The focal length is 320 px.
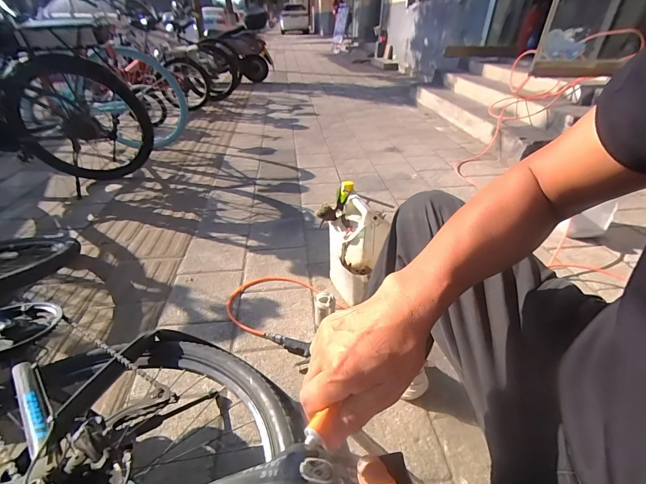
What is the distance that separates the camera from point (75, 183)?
206.8 cm

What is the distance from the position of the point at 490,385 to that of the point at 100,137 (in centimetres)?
245.2

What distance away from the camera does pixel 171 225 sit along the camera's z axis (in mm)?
1499

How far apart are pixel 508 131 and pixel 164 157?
2.472 metres

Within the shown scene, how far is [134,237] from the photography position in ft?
4.640

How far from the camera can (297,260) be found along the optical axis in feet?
3.962

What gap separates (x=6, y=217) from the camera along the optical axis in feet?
5.381

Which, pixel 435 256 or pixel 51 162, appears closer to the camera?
pixel 435 256

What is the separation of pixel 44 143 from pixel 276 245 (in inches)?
75.41

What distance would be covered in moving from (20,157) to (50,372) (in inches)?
75.73

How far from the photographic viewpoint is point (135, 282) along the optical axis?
116.3 centimetres

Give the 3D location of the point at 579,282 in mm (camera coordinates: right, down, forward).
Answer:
(938, 148, 1180)

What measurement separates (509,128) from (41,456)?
109.08 inches

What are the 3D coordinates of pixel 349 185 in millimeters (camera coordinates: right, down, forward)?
(84, -175, 1003)

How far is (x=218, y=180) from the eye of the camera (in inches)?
73.98

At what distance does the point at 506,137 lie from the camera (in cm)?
224.2

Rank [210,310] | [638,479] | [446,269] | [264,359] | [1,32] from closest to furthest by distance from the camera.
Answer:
[638,479], [446,269], [264,359], [210,310], [1,32]

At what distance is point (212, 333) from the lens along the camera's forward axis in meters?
0.955

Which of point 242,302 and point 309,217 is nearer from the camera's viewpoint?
point 242,302

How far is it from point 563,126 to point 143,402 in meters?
2.725

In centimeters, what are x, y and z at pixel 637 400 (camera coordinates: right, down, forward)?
(21.3, 10.8, 21.9)

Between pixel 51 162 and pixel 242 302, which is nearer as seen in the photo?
pixel 242 302

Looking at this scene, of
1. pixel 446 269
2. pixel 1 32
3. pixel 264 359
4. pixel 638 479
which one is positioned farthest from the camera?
pixel 1 32
